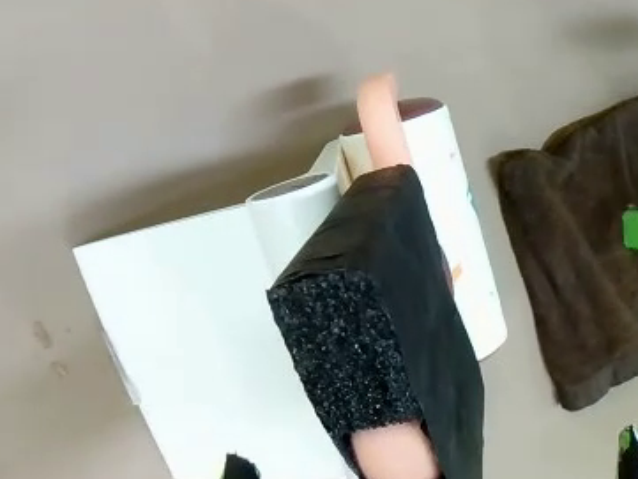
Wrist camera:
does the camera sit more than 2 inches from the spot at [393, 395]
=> yes
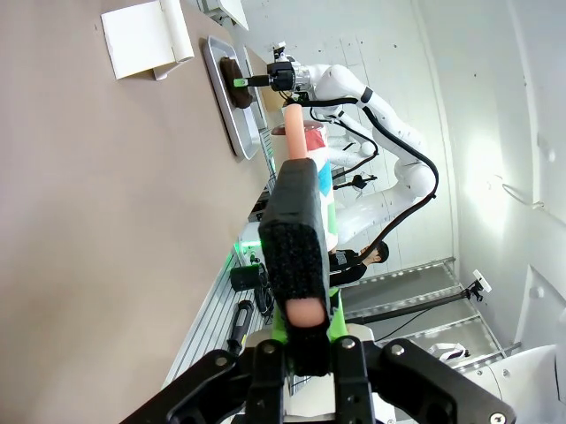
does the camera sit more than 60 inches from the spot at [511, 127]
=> yes
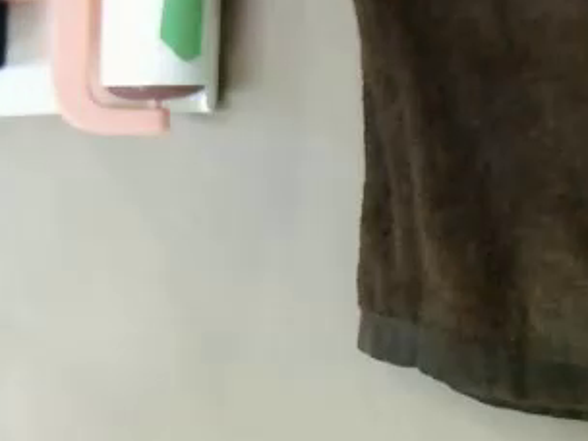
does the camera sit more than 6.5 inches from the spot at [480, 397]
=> yes
